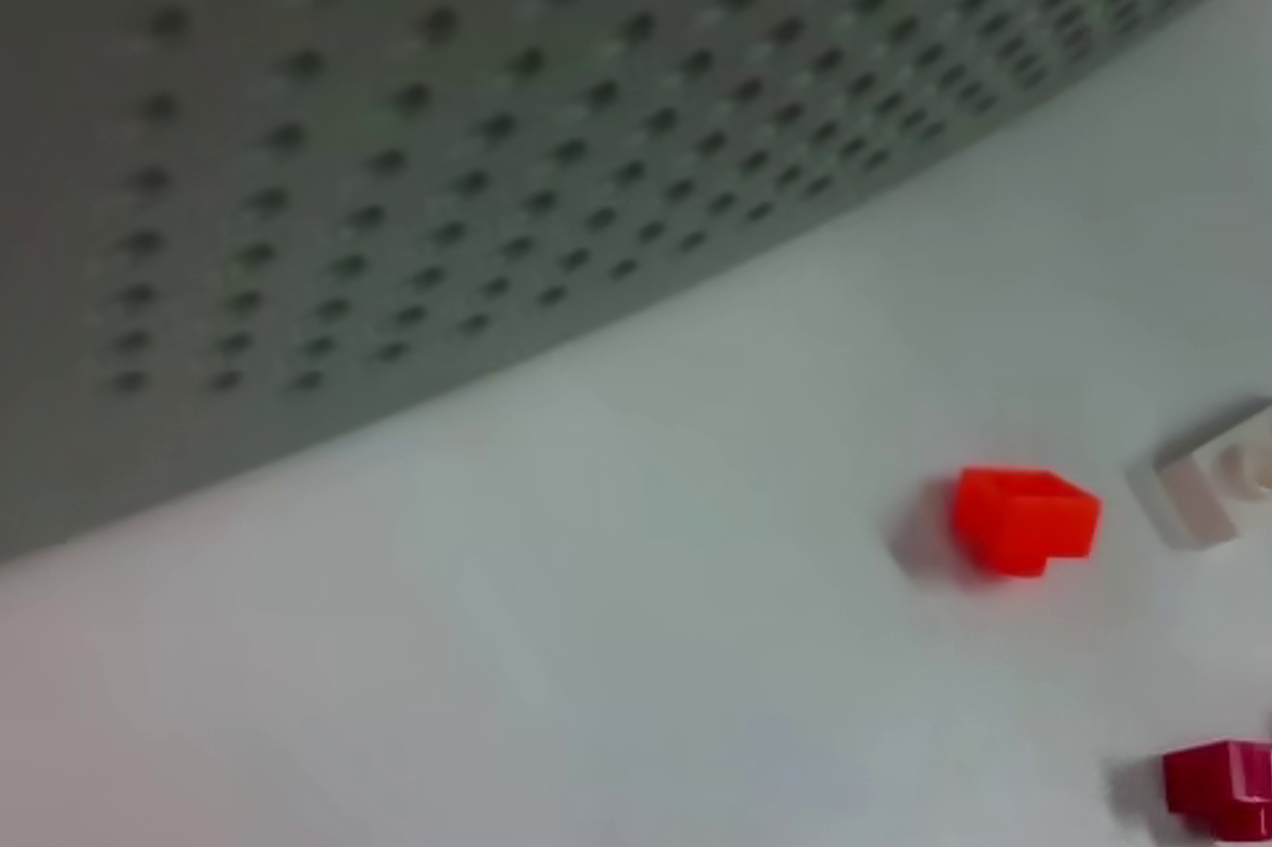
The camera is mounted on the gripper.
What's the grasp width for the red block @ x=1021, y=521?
2.1 cm

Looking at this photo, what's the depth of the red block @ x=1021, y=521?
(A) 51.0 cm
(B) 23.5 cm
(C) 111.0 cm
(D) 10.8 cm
B

